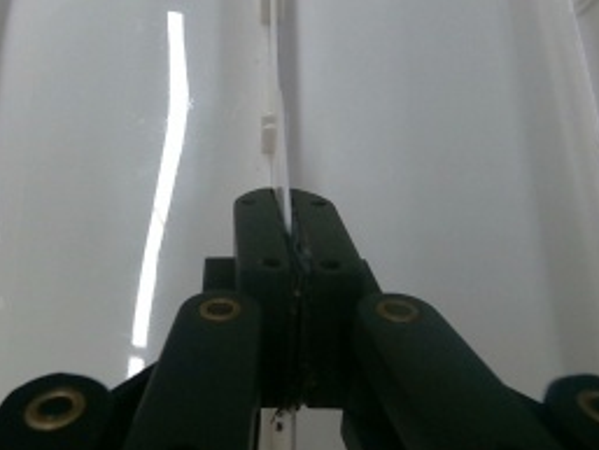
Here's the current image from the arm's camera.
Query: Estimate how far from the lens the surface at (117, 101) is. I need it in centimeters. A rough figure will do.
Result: approximately 19 centimeters
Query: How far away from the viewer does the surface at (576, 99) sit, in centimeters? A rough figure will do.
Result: approximately 20 centimeters
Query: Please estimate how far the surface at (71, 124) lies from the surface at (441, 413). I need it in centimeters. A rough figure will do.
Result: approximately 17 centimeters
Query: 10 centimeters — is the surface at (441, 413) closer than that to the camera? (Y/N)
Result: Y
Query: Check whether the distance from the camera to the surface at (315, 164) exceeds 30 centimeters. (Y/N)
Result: N
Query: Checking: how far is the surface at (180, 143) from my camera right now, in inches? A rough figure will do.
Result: approximately 7 inches
